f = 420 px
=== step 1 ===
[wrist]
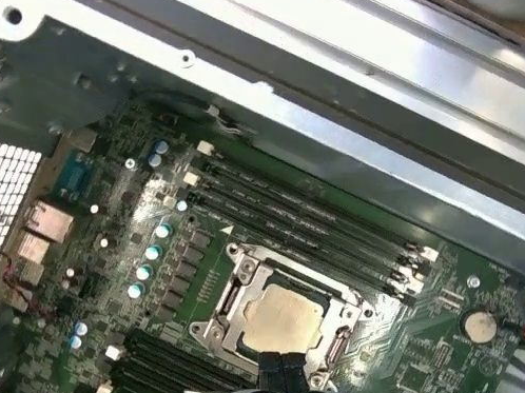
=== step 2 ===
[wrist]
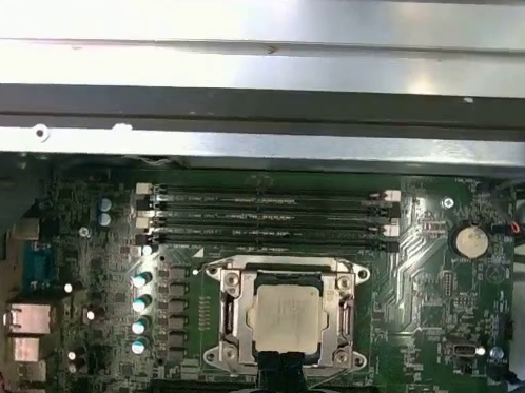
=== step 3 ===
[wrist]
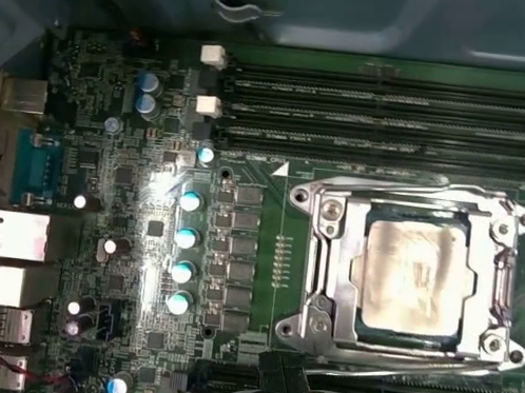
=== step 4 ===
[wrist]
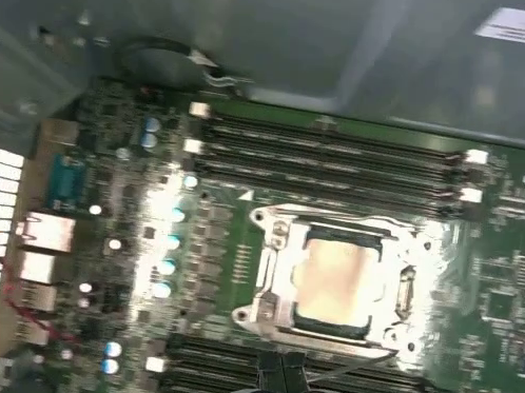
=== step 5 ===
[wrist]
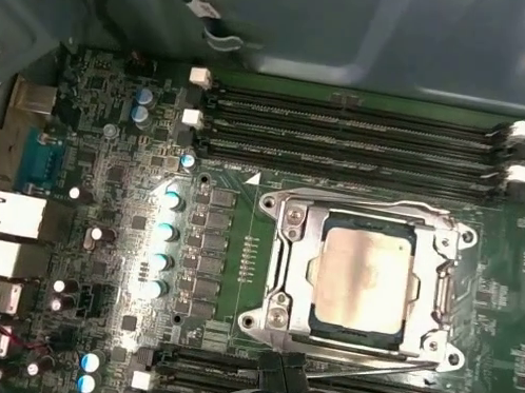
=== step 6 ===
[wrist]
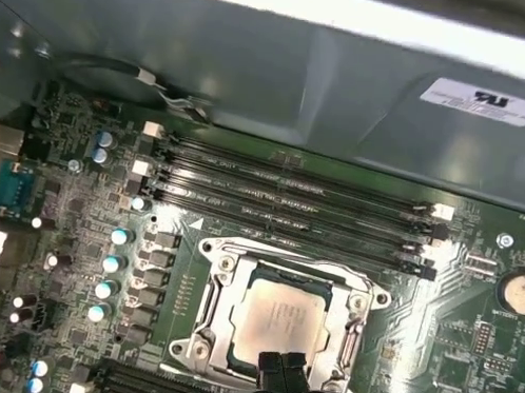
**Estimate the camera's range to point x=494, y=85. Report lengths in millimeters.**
About 99 millimetres.

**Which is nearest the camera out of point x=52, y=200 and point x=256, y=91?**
Point x=256, y=91.

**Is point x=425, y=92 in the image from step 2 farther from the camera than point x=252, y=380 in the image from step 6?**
Yes.

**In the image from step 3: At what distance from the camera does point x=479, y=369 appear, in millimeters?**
About 168 millimetres.

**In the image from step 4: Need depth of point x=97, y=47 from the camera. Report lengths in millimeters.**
About 190 millimetres.

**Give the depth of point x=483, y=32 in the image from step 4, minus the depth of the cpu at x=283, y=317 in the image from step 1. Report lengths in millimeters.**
-119 millimetres.

